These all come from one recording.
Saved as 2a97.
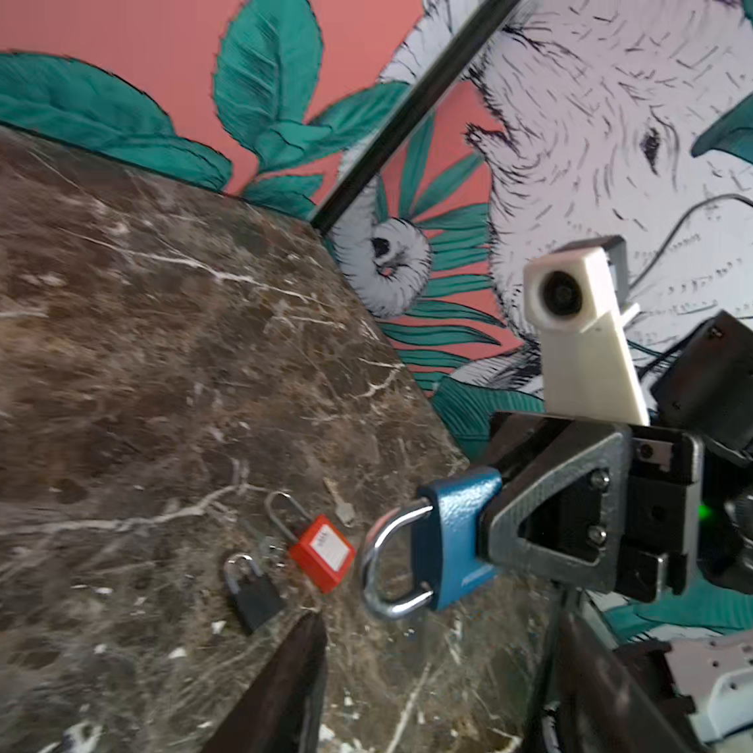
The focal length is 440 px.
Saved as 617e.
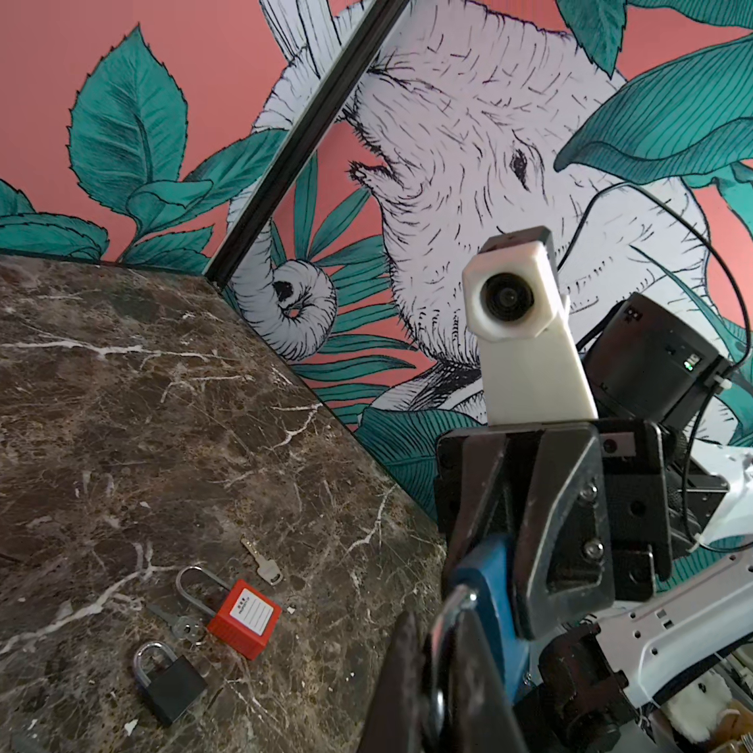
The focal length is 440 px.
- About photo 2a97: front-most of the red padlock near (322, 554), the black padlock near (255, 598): the black padlock
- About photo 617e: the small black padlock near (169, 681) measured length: 53 millimetres
